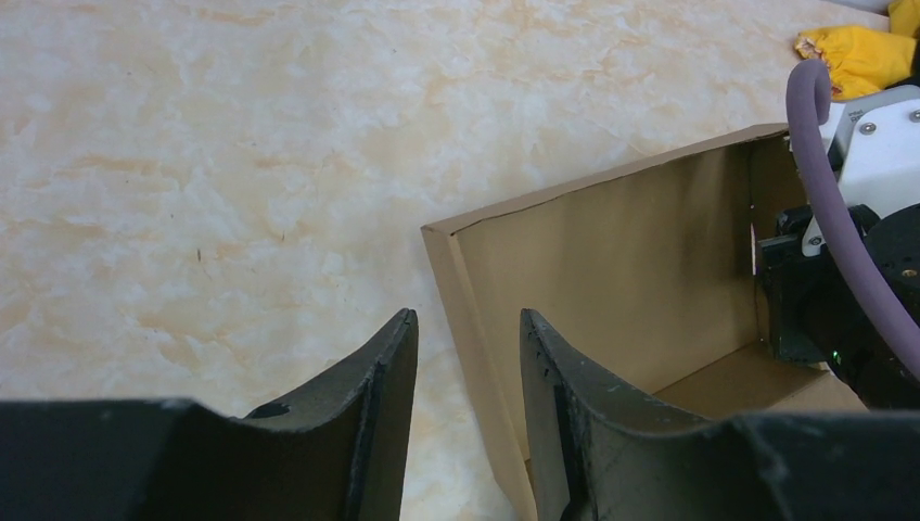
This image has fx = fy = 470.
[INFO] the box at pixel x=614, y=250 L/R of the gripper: right
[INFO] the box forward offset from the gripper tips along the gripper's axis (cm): 14.1
